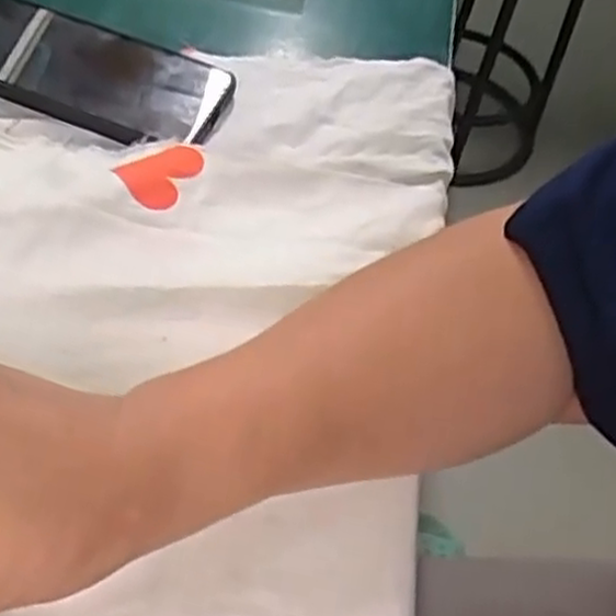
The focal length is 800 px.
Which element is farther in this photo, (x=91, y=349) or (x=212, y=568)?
(x=91, y=349)

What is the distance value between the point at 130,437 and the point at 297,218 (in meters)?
0.21

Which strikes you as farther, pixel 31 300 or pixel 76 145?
pixel 76 145

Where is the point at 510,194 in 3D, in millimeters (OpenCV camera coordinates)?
(397, -225, 1691)

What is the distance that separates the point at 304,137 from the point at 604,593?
0.30 meters

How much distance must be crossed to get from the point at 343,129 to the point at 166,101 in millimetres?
101

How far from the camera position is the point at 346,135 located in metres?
0.46

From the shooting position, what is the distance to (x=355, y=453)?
27.0 centimetres

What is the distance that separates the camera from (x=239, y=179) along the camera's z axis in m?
0.42

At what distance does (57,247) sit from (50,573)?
0.20 meters

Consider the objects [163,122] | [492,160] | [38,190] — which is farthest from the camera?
[492,160]

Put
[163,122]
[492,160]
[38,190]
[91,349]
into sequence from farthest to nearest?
[492,160] > [163,122] > [38,190] > [91,349]

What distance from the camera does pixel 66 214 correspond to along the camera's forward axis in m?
0.38

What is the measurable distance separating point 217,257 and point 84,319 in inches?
2.84

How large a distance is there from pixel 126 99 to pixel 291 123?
0.302 ft

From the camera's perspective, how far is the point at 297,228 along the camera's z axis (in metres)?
0.40

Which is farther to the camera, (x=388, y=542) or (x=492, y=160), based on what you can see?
(x=492, y=160)

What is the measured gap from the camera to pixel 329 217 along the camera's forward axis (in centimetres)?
41.1

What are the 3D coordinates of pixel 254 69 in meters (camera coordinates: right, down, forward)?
(-0.034, -0.144, 0.493)

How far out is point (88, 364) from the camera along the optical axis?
338 mm

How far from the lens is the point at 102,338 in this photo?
0.34 metres

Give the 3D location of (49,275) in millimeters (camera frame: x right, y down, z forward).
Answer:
(-120, -15, 358)

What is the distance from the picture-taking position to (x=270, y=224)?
404 mm
